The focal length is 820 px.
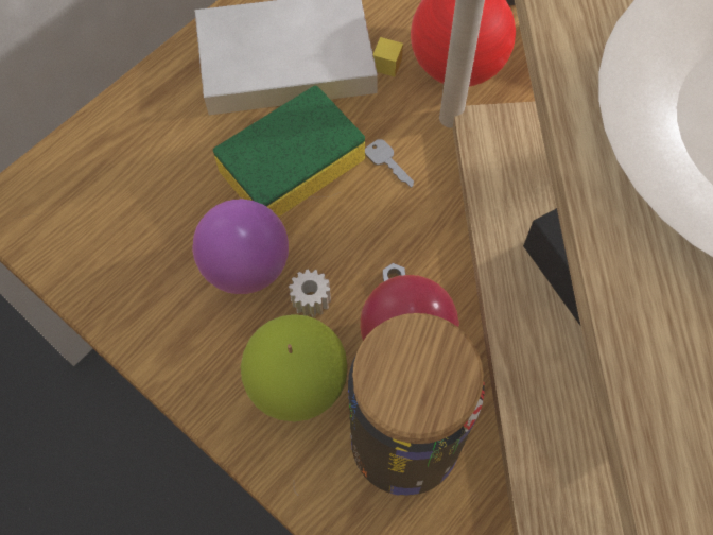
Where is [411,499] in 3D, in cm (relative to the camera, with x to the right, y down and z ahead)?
(3.6, 15.2, 54.0)

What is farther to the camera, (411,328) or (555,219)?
(555,219)

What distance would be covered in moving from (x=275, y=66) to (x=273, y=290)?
0.186m

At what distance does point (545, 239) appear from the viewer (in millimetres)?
559

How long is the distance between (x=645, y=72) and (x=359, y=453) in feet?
0.894

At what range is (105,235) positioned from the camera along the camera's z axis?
2.051 feet

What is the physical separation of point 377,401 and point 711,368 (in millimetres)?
161

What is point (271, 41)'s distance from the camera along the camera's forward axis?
2.204 feet

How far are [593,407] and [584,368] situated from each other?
0.027 meters

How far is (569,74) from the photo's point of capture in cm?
38.5

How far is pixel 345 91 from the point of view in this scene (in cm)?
67.0

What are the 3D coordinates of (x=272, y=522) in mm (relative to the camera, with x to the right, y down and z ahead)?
(-131, 398, 1289)

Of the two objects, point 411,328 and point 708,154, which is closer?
point 708,154

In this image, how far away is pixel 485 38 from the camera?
0.620m

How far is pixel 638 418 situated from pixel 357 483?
0.268 m

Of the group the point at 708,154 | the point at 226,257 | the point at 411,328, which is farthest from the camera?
the point at 226,257

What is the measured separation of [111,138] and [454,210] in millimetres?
278

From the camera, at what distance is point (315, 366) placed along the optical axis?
516 mm

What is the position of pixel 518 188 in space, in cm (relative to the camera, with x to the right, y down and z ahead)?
(12.3, -6.0, 62.2)

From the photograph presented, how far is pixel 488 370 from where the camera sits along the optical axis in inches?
22.72

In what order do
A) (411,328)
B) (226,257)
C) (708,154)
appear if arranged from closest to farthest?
1. (708,154)
2. (411,328)
3. (226,257)

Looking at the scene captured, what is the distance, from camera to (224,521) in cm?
129.1
